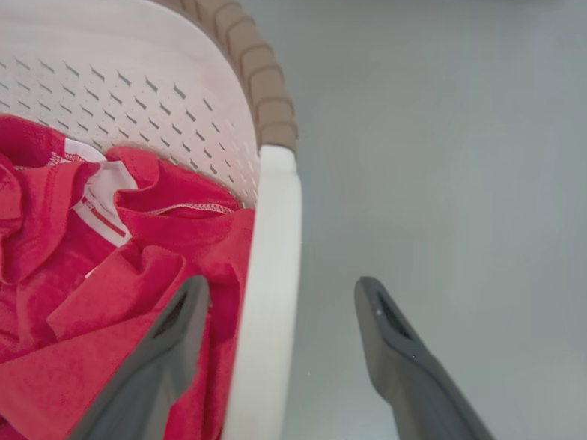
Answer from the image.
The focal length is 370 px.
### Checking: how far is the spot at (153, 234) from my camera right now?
about 15.0 centimetres

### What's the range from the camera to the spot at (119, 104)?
about 15.3 centimetres

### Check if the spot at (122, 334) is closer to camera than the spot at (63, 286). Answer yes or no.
yes

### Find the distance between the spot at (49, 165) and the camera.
about 18.0 centimetres

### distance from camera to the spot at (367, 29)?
about 22.3 centimetres

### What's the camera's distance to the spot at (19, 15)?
about 12.6 centimetres

